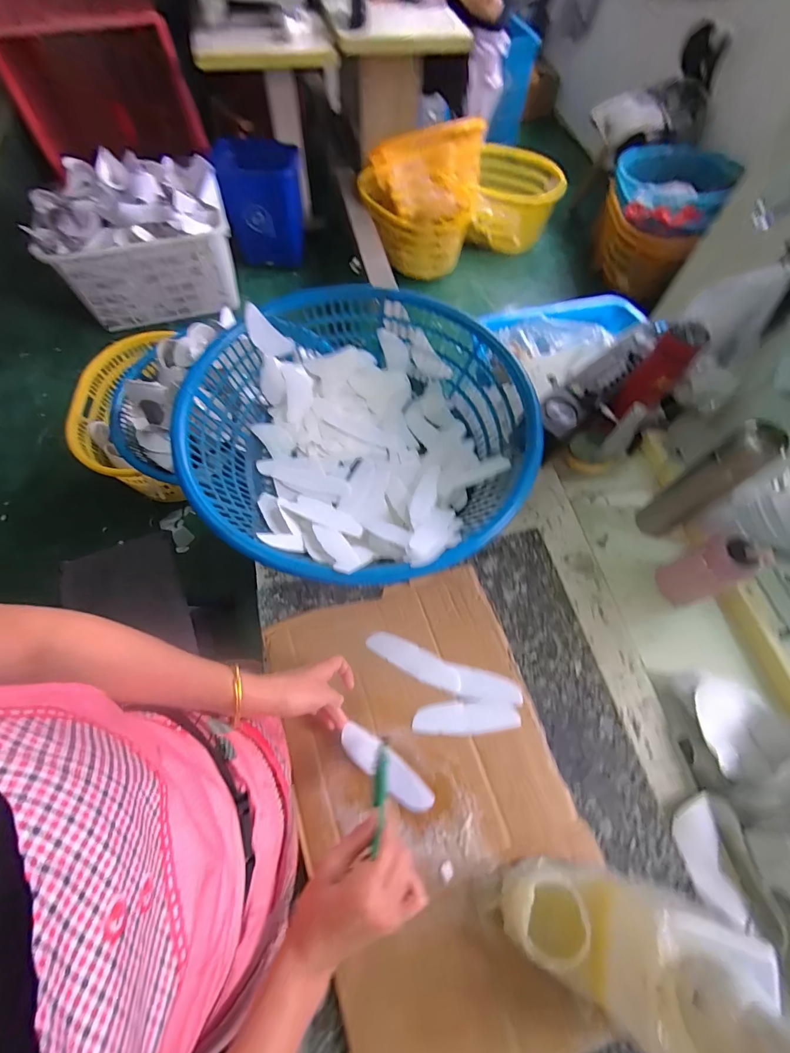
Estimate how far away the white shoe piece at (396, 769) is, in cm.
50.6
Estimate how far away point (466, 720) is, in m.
0.538
